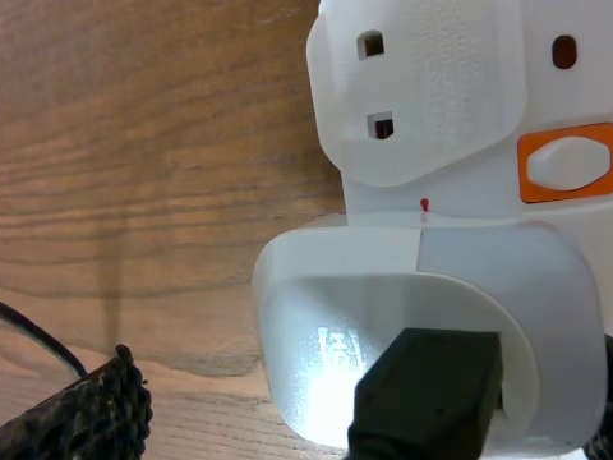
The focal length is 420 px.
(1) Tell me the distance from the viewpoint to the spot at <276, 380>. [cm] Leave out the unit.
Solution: 9.2
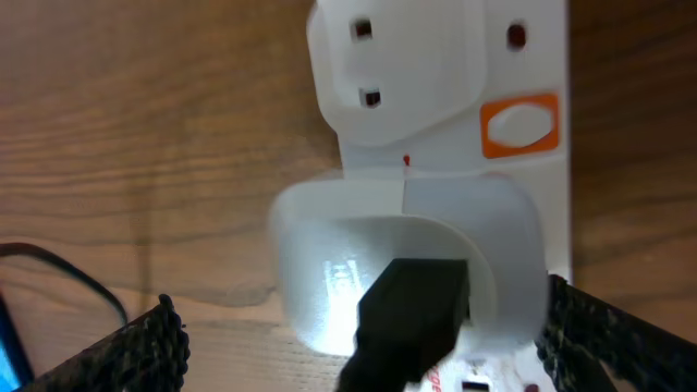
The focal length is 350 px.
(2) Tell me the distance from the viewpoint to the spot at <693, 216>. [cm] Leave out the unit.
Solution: 10.8
